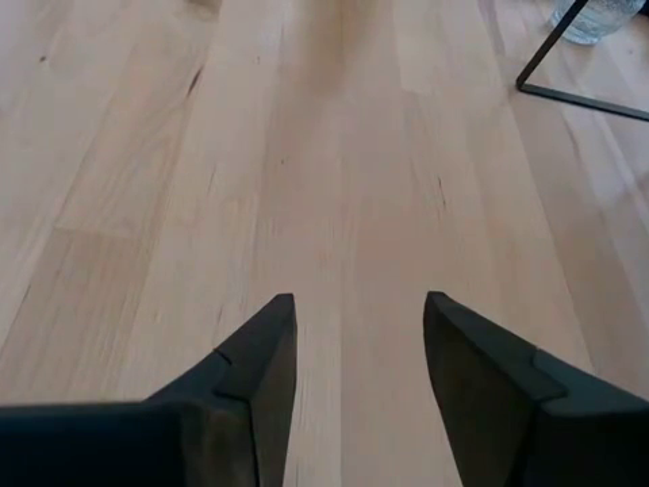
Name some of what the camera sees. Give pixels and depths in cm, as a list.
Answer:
- table [357, 337]: 21.2 cm

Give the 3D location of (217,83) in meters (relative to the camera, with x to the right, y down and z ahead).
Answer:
(-0.070, -0.104, 0.283)

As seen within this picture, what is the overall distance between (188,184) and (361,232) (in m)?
0.098

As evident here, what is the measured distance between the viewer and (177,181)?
23.4cm

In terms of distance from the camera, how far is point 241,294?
8.21 inches

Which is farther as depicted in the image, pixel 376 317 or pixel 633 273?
pixel 633 273

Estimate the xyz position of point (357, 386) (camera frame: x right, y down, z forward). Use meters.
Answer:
(0.015, 0.064, 0.199)

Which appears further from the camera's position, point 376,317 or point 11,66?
point 11,66

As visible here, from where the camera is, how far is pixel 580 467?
0.175 ft

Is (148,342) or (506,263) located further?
(506,263)

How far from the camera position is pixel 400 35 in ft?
1.218

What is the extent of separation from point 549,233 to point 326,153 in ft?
0.500

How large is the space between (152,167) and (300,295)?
107mm

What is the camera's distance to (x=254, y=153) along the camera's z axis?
258mm

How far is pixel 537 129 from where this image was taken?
346mm

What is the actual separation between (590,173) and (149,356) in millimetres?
327

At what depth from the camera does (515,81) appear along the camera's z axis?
1.237 ft

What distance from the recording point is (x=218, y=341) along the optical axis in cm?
19.4
